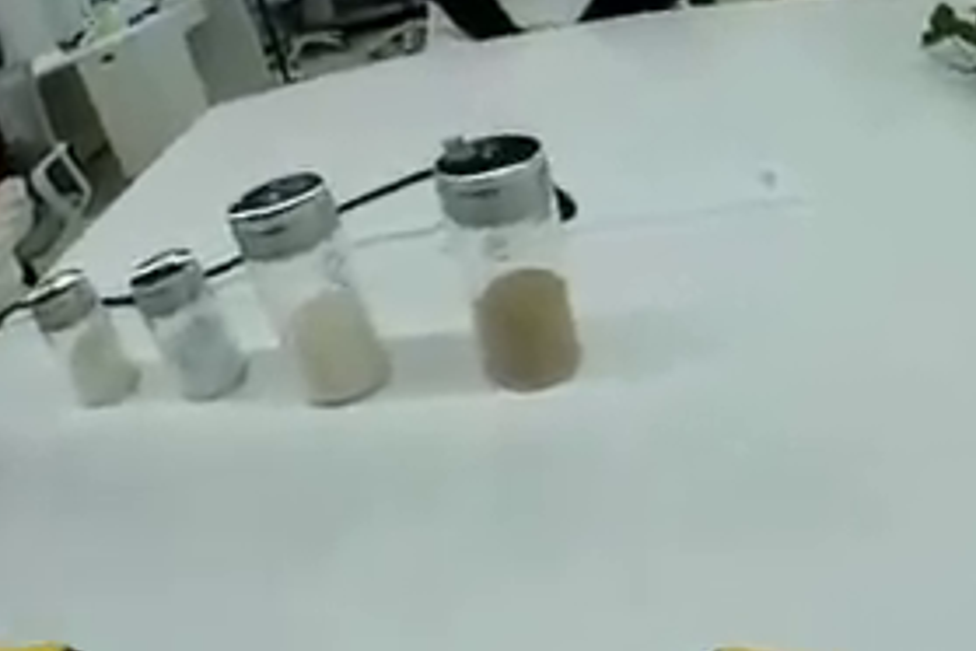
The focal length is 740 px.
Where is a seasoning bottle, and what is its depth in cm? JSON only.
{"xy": [285, 225], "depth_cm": 35.8}
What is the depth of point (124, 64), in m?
3.102
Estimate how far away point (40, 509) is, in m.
0.412
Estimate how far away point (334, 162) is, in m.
0.749
